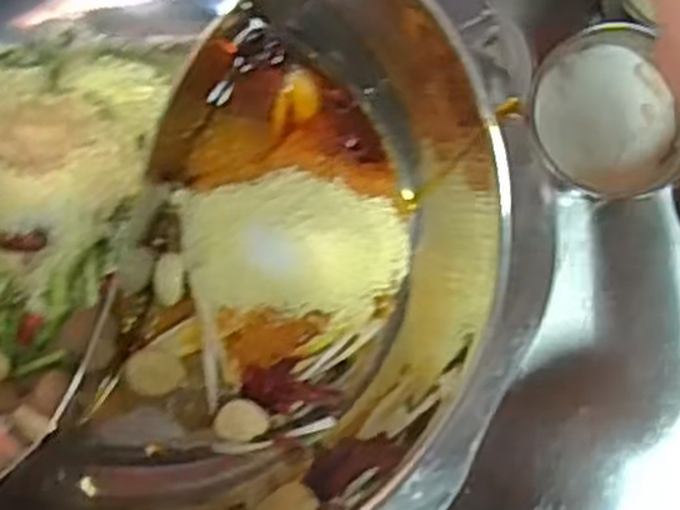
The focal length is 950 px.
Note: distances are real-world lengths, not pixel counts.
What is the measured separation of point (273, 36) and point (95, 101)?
0.099 meters

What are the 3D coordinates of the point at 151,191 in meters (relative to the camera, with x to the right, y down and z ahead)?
(-0.096, -0.033, 0.501)

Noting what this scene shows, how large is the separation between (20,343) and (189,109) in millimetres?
147

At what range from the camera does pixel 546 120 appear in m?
0.684

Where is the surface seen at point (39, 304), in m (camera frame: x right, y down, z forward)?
(-0.151, 0.025, 0.499)

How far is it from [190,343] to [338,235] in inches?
3.71

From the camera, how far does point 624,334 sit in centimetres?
69.8

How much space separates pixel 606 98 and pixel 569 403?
231 mm

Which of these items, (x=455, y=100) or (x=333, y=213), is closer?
(x=455, y=100)

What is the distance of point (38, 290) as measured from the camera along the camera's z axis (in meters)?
0.499

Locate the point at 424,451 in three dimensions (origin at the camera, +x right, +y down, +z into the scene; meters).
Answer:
(0.038, 0.087, 0.419)

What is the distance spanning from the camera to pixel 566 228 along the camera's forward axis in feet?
2.300

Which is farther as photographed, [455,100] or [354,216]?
[354,216]

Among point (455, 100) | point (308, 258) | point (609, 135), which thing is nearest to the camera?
point (455, 100)

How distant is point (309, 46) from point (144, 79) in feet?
0.298

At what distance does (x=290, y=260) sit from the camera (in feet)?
1.646

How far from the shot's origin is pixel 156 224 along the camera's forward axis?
506mm

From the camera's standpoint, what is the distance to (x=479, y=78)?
0.446 metres

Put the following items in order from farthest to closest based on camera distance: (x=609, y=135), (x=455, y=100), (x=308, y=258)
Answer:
(x=609, y=135) → (x=308, y=258) → (x=455, y=100)

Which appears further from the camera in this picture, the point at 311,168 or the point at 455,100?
the point at 311,168

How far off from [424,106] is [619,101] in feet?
0.839

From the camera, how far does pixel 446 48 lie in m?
0.451

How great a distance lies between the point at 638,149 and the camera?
67.1 cm
